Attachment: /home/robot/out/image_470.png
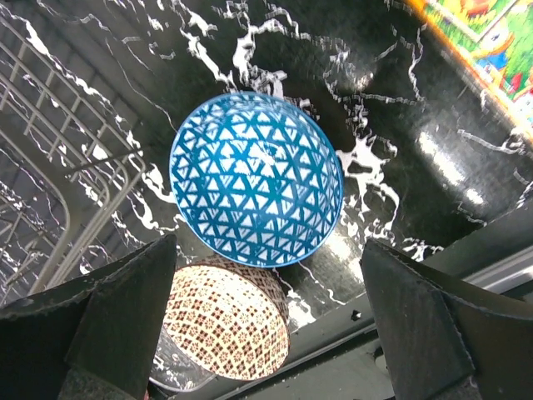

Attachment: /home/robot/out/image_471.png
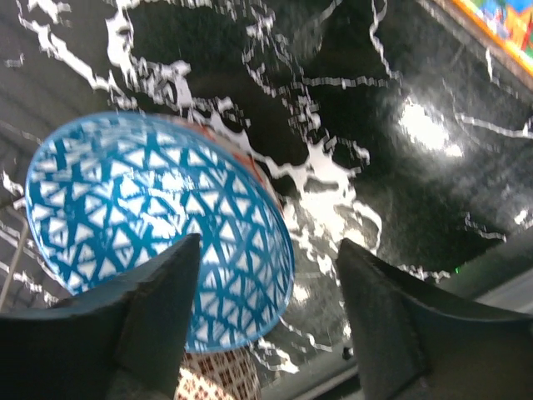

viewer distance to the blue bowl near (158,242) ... 7.4 inches
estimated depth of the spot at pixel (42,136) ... 7.4 inches
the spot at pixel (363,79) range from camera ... 5.6 inches
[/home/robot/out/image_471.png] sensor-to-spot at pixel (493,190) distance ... 6.0 inches
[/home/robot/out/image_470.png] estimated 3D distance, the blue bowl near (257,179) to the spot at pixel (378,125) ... 3.7 inches
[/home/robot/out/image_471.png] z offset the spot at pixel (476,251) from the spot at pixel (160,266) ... 2.5 inches
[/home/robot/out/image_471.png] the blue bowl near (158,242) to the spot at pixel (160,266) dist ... 3.3 inches
